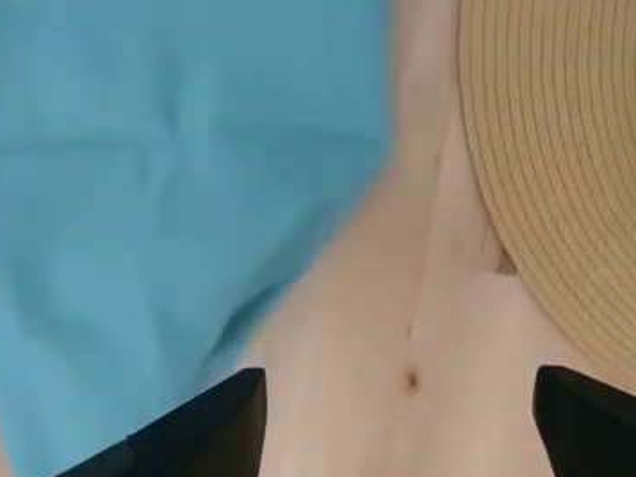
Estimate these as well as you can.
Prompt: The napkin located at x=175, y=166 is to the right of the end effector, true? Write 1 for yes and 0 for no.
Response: 0

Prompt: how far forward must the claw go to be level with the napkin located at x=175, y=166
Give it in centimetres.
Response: About 17.3 centimetres along the axis.

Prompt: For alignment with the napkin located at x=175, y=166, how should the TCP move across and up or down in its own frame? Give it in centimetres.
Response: You'd move 9.4 centimetres to the left and 2.1 centimetres up.

